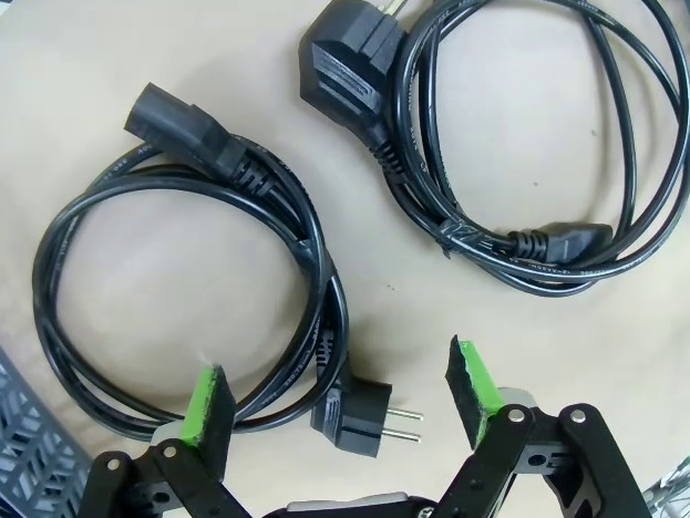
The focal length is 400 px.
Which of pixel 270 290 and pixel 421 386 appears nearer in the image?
pixel 270 290

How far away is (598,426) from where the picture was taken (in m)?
0.083

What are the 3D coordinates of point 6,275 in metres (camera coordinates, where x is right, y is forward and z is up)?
(-0.183, 0.161, -0.008)

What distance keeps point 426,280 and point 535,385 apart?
0.104 meters

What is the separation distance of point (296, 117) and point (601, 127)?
14.9 centimetres

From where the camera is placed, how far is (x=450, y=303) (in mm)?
188

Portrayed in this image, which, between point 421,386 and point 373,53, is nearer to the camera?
point 373,53

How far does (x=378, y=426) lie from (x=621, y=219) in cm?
15.1

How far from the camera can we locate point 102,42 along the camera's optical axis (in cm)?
13.4

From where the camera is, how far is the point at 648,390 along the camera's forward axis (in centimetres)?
23.2

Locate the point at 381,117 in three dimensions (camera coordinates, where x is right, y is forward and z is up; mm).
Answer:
(12, 129, 47)

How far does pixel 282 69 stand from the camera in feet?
0.483

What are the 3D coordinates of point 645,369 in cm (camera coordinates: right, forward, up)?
(21.5, 22.3, -7.8)

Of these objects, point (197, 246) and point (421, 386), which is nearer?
point (197, 246)

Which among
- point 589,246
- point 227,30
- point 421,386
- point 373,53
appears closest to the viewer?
point 373,53

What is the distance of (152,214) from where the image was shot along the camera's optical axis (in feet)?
0.528

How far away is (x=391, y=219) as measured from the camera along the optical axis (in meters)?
0.172

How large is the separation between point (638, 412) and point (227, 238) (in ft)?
1.039

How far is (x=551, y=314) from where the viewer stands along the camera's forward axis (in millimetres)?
197

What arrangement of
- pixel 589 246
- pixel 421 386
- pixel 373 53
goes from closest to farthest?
pixel 373 53
pixel 589 246
pixel 421 386

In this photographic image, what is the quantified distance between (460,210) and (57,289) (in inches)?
7.64

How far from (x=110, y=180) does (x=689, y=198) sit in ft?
1.021

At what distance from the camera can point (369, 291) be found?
0.598ft
